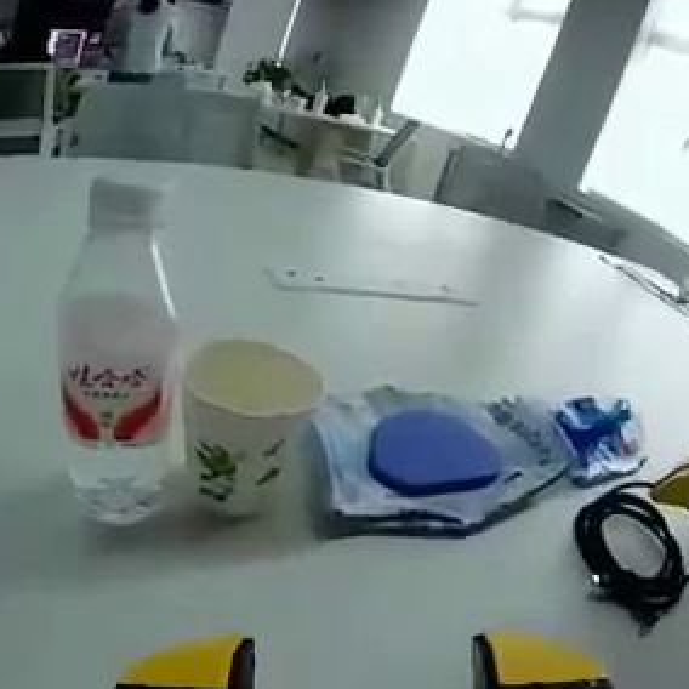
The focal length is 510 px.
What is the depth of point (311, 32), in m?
5.117
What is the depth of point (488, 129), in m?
3.384
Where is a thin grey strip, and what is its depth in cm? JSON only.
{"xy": [362, 289], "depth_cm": 59.9}
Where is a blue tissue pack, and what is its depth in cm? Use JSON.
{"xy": [593, 428], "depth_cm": 43.9}
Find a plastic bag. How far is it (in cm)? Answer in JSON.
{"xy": [532, 445], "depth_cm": 39.5}
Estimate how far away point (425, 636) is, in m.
0.251
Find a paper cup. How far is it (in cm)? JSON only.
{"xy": [246, 428], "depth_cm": 23.5}
